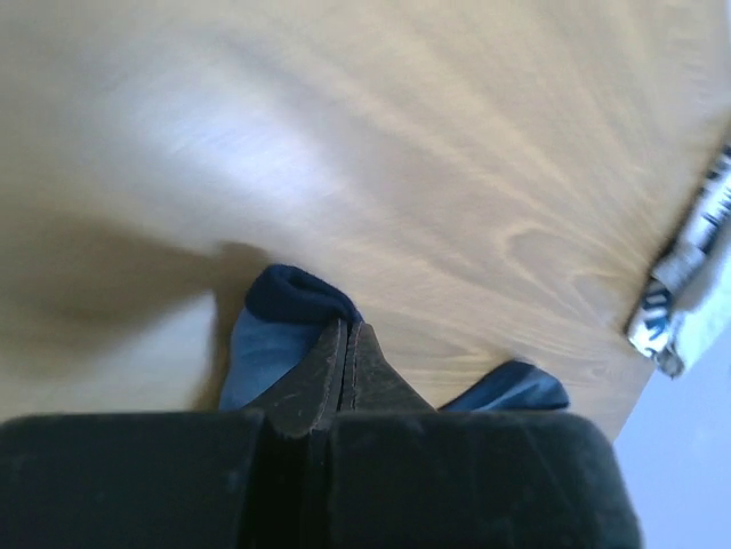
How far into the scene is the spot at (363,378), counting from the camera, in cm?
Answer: Its depth is about 9.3 cm.
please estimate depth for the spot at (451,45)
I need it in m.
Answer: Around 0.168 m.
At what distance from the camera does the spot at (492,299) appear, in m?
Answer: Estimated at 0.263 m.
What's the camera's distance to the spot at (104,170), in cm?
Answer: I'd say 11.2 cm.
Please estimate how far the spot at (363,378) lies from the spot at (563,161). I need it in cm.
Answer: Somewhere around 21.6 cm.
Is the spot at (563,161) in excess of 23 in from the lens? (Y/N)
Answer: N
